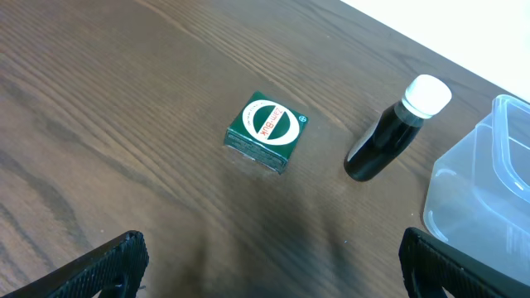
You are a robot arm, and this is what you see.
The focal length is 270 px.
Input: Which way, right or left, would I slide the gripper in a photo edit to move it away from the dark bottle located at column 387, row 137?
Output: left
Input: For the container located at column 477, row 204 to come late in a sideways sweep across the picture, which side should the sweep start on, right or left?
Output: left
